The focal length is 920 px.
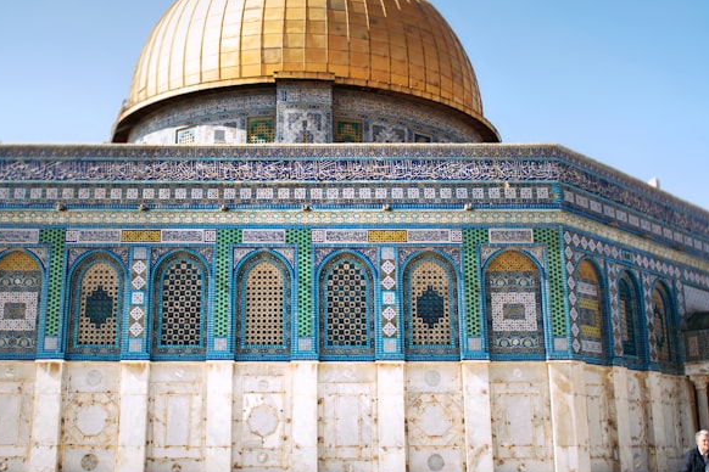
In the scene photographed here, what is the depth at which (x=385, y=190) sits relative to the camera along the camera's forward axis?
16.5 metres

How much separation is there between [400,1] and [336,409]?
9.94 meters

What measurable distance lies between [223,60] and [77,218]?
535 cm

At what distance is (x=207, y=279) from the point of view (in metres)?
15.9

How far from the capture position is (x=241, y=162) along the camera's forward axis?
53.6 feet

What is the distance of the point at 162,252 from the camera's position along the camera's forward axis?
52.3 feet

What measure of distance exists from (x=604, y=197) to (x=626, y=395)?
12.2 ft

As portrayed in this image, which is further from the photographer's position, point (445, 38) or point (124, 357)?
point (445, 38)

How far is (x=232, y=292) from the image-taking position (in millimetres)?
15824

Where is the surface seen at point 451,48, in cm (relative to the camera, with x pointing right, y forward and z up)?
(224, 2152, 438)

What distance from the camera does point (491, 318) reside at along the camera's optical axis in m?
16.2

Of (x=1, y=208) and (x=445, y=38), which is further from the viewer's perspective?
(x=445, y=38)

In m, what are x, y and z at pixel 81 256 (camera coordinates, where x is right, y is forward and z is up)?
(-4.79, 15.83, -0.35)

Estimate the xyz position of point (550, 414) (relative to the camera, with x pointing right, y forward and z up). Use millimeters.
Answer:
(3253, 15812, -2980)

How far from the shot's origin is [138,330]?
1553cm

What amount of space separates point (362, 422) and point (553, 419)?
3171mm

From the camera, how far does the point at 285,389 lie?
15549 millimetres

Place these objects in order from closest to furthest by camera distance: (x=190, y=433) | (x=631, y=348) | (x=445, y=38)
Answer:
(x=190, y=433) < (x=631, y=348) < (x=445, y=38)

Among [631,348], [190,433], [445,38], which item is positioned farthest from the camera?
[445,38]

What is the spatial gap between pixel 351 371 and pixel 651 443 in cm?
617

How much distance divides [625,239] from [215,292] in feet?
26.5

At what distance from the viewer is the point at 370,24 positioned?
19.9 m

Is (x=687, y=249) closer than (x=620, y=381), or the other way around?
(x=620, y=381)
